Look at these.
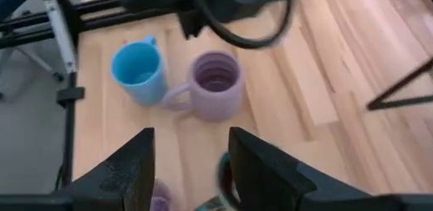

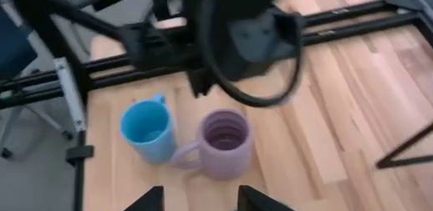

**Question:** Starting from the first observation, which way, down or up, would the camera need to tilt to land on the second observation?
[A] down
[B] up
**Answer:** B

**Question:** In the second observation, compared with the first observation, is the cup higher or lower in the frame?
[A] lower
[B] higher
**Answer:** A

